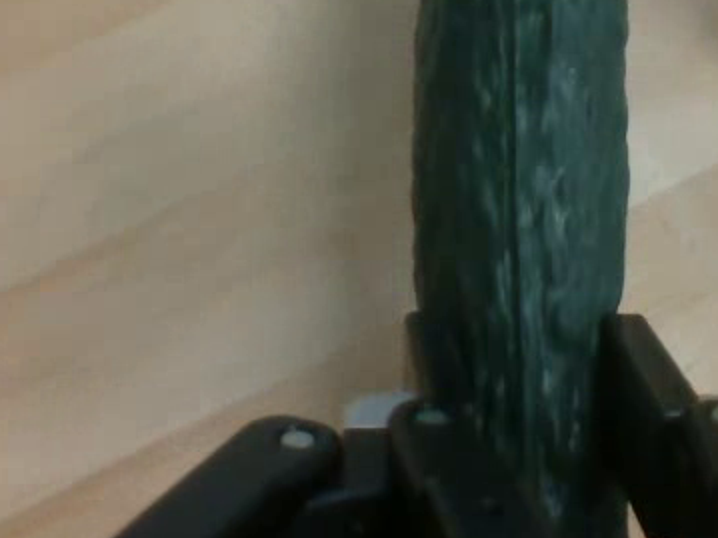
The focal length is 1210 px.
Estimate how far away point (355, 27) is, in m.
0.290
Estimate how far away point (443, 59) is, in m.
0.177
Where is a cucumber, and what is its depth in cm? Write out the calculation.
Position in the image: (525, 65)
Endpoints: (415, 125), (627, 126)
Span in the image = sqrt((627 - 415)^2 + (126 - 125)^2) = 212 px
Actual span: about 3.1 cm
Depth = focal length * actual span / span in the image = 1210 * 3.1 / 212 = 17.7 cm
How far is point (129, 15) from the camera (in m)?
0.292
